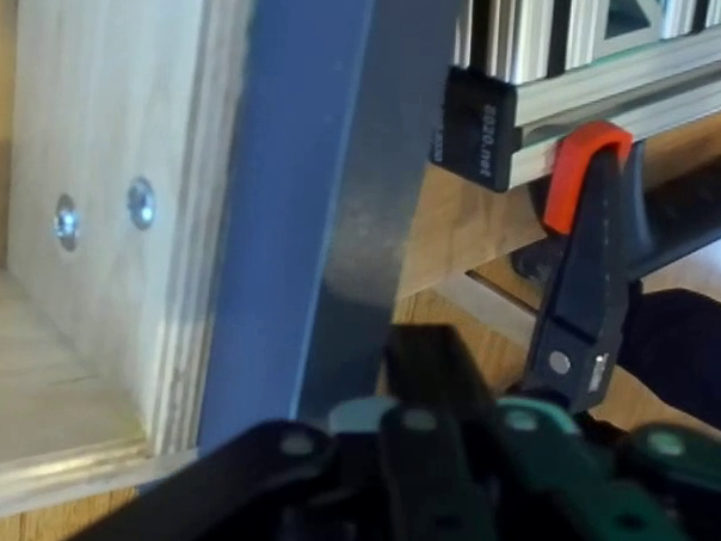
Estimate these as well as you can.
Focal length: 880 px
Of the two, the spot at 247,240 and the clamp located at 583,263, which is closest to the camera?
The spot at 247,240.

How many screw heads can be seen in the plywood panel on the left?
There are two screw heads in the plywood panel.

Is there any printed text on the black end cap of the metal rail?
Yes, the end cap has text printed on it.

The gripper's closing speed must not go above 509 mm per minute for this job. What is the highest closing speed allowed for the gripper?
509 mm per minute

is the spot at 492,228 closer than 20 cm to the camera
Answer yes or no.
No.

How much distance separates the camera from the spot at 447,120? No need to be exact.
31 cm.

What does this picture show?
It shows a close-up of a work area with a plywood structure, a smooth blue-grey surface, a metal rail and a black clamp with a red tip, with a dark gripper at the bottom edge.

